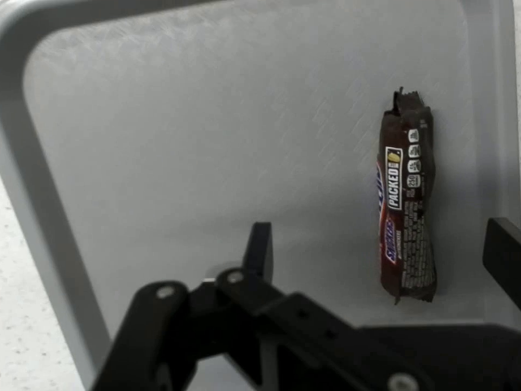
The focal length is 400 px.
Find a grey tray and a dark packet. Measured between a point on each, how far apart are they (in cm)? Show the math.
Grey tray: pixel (178, 115), depth ≈ 24.1 cm
Dark packet: pixel (405, 153), depth ≈ 22.1 cm
Difference across the image ≈ 13.5 cm
Depth difference = 24.1 - 22.1 = 2.0 cm
Distance = √(difference across the image² + depth difference²) = √(13.5² + 2.0²) = 13.6 cm
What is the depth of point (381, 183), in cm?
24.2
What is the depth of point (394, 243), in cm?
24.1
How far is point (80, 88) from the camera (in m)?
0.235
